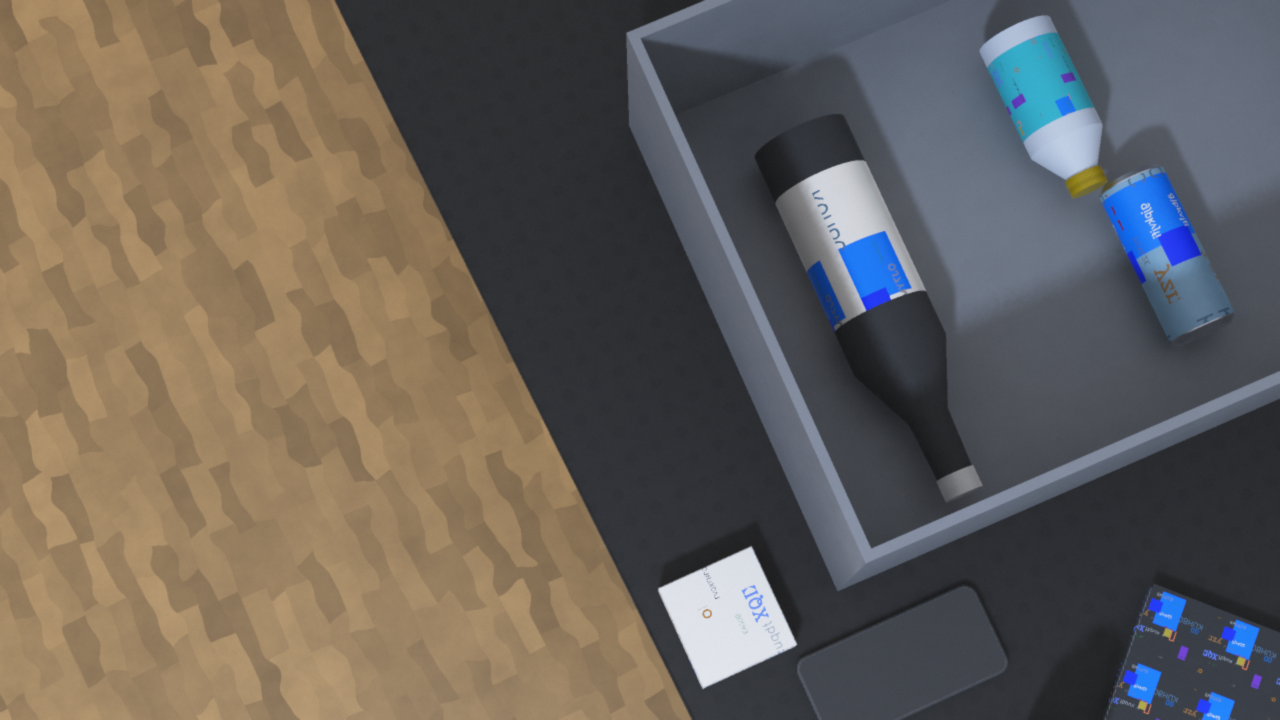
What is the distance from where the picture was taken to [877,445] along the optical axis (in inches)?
66.19

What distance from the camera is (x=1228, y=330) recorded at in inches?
66.81

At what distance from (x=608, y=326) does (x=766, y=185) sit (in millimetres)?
167

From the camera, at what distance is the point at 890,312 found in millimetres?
1623

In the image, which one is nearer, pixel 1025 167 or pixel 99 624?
pixel 1025 167

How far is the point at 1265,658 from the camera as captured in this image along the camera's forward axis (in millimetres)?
1637

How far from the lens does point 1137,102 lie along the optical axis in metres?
1.732

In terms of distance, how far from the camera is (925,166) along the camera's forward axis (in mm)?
1723

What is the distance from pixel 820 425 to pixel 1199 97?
0.401 meters

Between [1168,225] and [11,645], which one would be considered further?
[11,645]

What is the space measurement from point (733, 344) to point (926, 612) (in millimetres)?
249

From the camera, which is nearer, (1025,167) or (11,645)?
(1025,167)

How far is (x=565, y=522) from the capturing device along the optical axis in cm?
239.0

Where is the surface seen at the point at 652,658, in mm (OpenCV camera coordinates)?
(13, 322, 2362)

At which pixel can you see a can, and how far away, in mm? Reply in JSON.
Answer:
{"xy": [1166, 255], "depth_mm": 1655}

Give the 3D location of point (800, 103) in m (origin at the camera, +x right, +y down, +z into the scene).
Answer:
(0.127, -0.203, 1.733)

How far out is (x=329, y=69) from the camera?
2488 mm

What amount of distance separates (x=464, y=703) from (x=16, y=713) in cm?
48.1
